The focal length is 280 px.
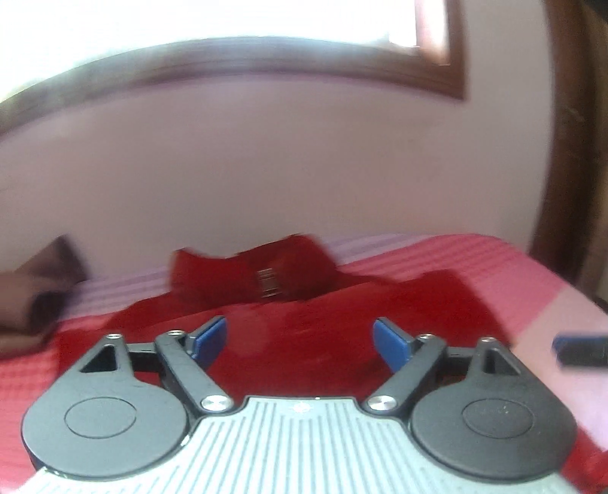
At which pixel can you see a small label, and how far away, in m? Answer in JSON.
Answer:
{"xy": [268, 283], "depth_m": 0.376}

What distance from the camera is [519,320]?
0.330m

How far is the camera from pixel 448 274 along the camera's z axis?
1.187 ft

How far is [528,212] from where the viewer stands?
74.3 cm

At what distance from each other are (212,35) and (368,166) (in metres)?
0.418

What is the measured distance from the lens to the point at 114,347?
77mm

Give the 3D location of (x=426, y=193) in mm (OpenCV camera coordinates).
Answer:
(294, -142, 613)

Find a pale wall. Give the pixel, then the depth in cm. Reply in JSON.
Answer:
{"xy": [265, 160], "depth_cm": 50.6}

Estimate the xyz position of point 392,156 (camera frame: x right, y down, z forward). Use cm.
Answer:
(19.6, -20.7, 56.2)

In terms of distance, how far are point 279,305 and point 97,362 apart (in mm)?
208

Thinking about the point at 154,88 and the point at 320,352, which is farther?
the point at 154,88

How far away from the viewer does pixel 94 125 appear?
0.378 m

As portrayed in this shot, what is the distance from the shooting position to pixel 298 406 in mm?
58

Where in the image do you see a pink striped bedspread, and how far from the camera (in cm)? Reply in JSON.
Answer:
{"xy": [494, 274], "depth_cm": 46.3}

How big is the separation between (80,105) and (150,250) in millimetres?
319

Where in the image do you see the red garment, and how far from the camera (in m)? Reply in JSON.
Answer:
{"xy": [304, 323], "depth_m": 0.253}

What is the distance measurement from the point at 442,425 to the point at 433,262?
53.0 cm

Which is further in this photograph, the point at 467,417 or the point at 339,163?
the point at 339,163

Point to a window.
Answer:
(227,30)

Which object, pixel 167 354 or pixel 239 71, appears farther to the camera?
pixel 239 71

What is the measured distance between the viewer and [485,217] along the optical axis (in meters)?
0.696

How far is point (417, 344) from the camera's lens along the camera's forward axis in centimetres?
9.8
